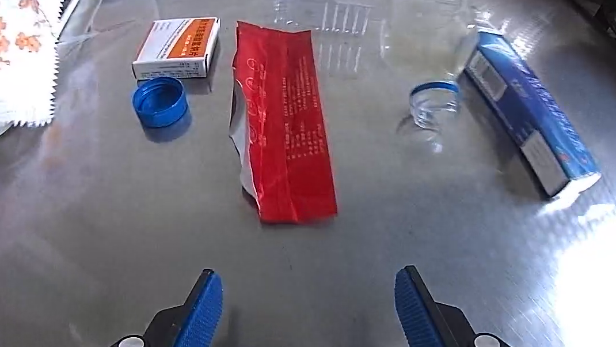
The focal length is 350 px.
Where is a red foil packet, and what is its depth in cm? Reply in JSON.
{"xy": [288, 129], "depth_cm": 18.2}
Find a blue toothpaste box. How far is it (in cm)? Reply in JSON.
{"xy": [527, 112], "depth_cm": 18.6}
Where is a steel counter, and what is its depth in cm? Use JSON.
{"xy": [311, 268], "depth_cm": 15.3}
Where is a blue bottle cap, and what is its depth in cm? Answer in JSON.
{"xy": [160, 102], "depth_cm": 19.4}
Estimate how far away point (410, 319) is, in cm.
9.8
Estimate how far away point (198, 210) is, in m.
0.164
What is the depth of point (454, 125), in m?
0.205
